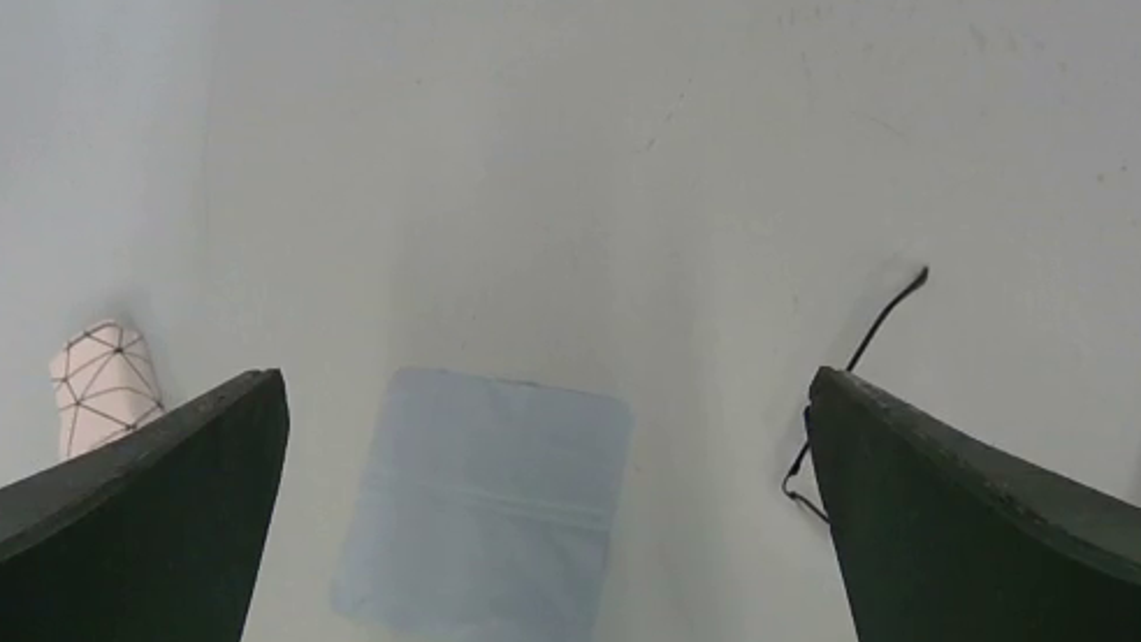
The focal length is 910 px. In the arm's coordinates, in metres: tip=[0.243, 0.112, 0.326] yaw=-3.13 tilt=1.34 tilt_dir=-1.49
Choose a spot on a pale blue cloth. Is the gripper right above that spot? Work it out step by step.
Pale blue cloth: pixel (476, 548)
Where the gripper would land: (749, 598)
Error right in the picture ≈ -0.134 m
Error up in the picture ≈ 0.029 m
Picture right, in the arm's axes = (cos(yaw), sin(yaw)) = (cos(-3.13), sin(-3.13)) = (-1.000, -0.012)
Picture up, in the arm's axes = (-sin(yaw), cos(yaw)) = (0.012, -1.000)
Move = error right × picture right + error up × picture up = -0.134 × (-1.000, -0.012) + 0.029 × (0.012, -1.000) = (0.134, -0.027) m
New position = tip + move = (0.243, 0.112) + (0.134, -0.027) = (0.377, 0.085) m
Length of the move = √(0.134² + (-0.027)²) = 0.137 m
Lined up (within 0.02 m)? 0.137 ≥ 0.02, so no
